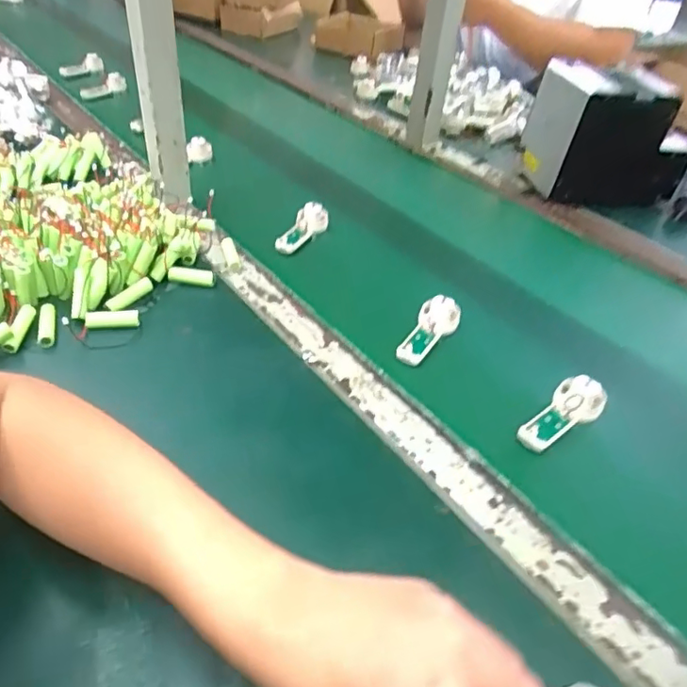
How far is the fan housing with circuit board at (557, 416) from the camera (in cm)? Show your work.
Opposite edges: (597, 380), (531, 451)
Physical size ≈ 8.2 cm
Size in the image = √((597 − 531)² + (451 − 380)²) = 97 px
Focal length ≈ 560 px
Distance from the camera = focal length × physical size ÷ size in the image = 560 × 8.2 ÷ 97 = 47.3 cm
